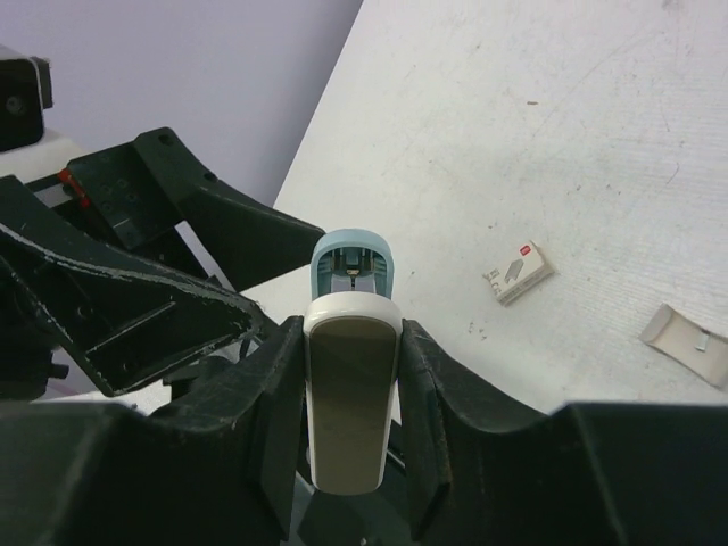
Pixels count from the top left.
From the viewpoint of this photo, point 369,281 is 15 cm away.
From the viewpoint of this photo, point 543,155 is 42 cm away.
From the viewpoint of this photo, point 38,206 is 18 cm away.
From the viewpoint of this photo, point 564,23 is 44 cm away.
